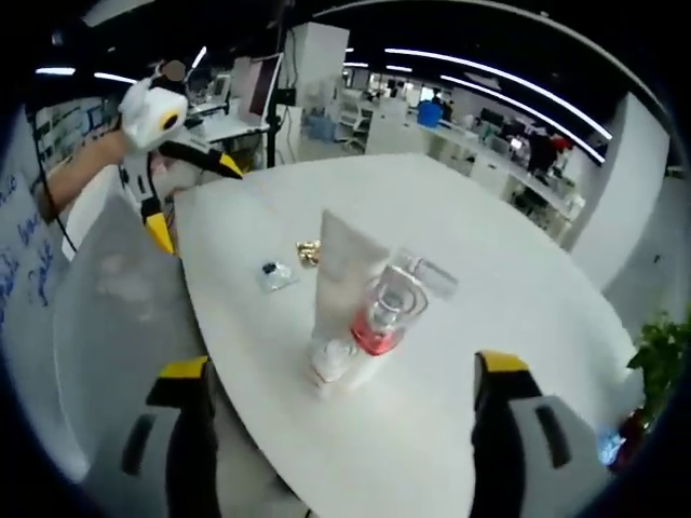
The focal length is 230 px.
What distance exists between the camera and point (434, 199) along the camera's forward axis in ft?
2.177

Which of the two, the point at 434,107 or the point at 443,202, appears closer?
the point at 443,202

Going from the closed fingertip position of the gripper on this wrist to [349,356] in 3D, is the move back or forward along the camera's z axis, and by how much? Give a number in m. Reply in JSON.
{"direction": "forward", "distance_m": 0.029}

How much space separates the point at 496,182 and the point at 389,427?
2.341 meters

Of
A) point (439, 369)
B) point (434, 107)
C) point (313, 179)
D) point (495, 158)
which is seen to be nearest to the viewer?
point (439, 369)

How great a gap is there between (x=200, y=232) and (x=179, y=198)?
208 mm

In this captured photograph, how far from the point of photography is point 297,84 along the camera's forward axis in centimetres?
315.2

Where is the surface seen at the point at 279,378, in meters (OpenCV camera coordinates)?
(-0.076, 0.143, 0.235)

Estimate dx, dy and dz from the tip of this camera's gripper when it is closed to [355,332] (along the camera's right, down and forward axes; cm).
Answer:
(-0.2, 0.1, 3.5)

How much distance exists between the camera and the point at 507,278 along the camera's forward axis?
0.433 meters

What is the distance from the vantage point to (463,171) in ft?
10.585

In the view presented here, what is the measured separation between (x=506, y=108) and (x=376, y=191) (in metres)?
5.042

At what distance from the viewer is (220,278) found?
326mm

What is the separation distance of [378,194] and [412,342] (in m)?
0.432

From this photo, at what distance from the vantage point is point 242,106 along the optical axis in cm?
67.3

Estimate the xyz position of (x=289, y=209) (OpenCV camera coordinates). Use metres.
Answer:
(-0.120, -0.109, 0.494)

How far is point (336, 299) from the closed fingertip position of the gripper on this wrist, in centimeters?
6.3

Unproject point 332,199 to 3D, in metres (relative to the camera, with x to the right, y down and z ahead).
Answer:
(-0.028, -0.148, 0.555)

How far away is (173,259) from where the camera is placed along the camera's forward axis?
33.9cm

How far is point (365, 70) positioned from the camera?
4.022 metres

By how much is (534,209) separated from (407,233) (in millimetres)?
3068

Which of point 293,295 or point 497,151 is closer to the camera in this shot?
point 293,295

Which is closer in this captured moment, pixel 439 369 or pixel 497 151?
pixel 439 369

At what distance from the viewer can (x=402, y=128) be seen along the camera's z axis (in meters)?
2.416

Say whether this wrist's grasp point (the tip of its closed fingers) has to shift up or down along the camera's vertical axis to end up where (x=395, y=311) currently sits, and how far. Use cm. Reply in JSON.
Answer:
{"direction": "up", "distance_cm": 2.2}

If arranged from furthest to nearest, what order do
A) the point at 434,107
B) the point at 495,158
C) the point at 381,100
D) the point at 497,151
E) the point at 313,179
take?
the point at 497,151
the point at 381,100
the point at 434,107
the point at 495,158
the point at 313,179

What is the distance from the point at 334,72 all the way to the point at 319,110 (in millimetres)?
889
